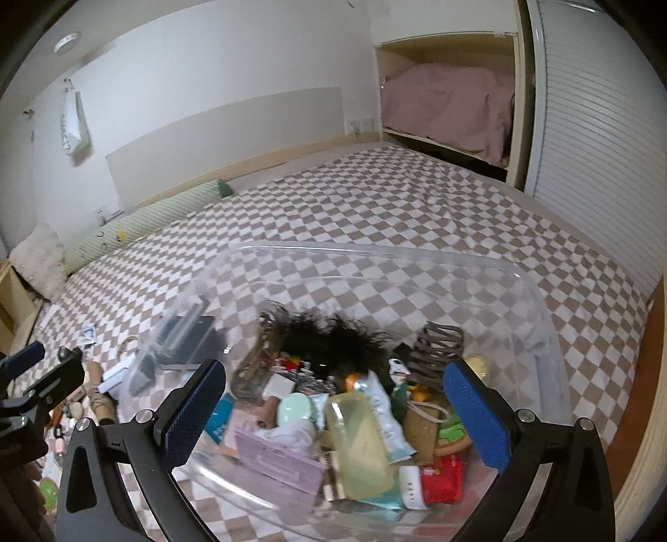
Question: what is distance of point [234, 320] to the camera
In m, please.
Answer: 0.327 meters

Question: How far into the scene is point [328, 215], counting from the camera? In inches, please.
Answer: 29.3 inches

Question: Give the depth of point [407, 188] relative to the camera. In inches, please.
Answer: 31.7 inches

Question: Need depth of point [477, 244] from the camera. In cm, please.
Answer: 56.2 centimeters

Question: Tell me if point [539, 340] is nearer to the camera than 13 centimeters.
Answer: No

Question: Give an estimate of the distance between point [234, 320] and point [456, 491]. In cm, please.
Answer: 35.3 centimeters

